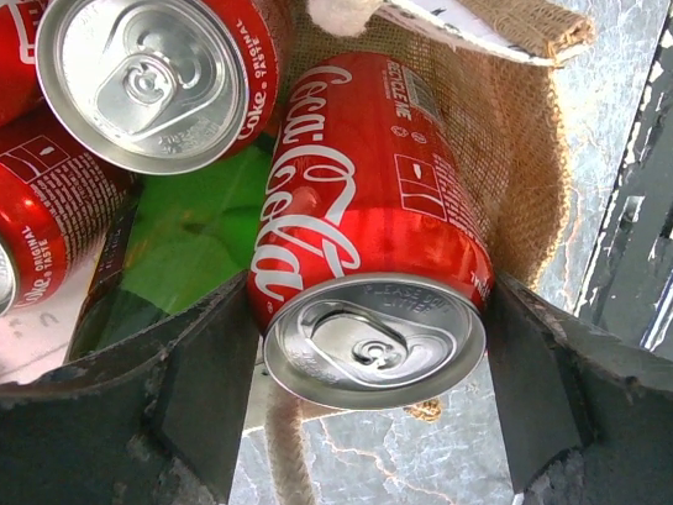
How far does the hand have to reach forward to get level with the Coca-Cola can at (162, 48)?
approx. 2.8 cm
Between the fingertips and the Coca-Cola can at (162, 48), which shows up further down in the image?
the fingertips
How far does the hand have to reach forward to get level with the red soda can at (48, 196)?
approx. 2.5 cm
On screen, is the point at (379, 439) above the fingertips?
no
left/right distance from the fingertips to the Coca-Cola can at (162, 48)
left 5.2 cm
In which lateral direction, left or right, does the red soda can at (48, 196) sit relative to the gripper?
left
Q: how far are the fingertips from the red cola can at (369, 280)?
approx. 4.4 cm
